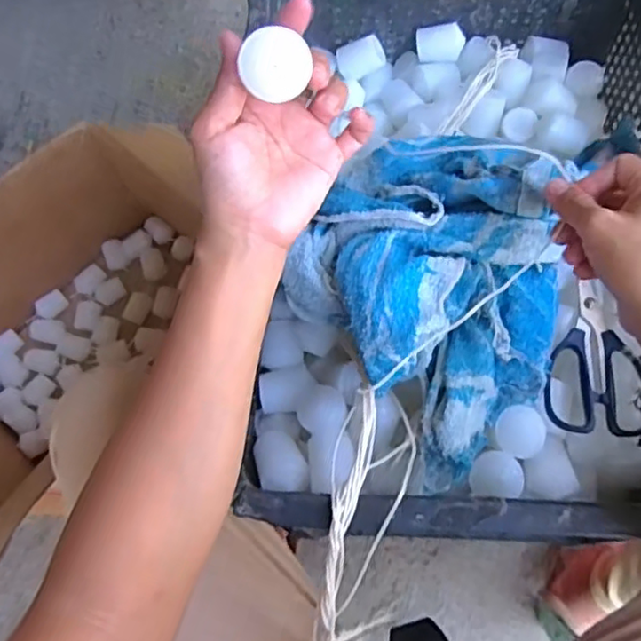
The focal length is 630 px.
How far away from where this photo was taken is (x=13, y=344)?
1.045 m

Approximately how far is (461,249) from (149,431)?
255mm

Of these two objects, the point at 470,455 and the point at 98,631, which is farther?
the point at 470,455

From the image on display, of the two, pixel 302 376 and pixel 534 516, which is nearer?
pixel 534 516

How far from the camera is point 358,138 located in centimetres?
40.1

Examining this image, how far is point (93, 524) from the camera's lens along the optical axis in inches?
13.59

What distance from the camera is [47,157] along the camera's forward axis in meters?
0.901

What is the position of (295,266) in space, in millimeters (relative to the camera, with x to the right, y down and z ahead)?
(-19, -41, 480)

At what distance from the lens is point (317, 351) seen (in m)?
0.561

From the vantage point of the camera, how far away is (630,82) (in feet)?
1.847

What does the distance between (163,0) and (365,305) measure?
1.196 meters

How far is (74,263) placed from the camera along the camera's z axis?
106.8cm

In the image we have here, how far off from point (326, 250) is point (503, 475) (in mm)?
212

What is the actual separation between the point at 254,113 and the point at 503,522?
28.8cm

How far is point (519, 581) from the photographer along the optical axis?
924 millimetres

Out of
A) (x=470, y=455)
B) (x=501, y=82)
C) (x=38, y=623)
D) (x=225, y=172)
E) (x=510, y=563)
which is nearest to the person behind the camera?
(x=38, y=623)

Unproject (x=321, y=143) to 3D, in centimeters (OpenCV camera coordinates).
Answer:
(0.1, -11.4, 39.8)

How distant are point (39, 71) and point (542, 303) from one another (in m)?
1.230

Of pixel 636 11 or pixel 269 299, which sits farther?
pixel 636 11

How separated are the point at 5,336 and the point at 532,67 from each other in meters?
0.885

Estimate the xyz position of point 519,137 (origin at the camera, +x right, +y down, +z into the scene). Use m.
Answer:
(0.200, -0.184, 0.615)

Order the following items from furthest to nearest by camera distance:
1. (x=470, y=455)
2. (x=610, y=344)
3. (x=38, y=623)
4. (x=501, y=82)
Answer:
(x=501, y=82) > (x=610, y=344) > (x=470, y=455) > (x=38, y=623)

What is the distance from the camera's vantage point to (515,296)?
19.72 inches
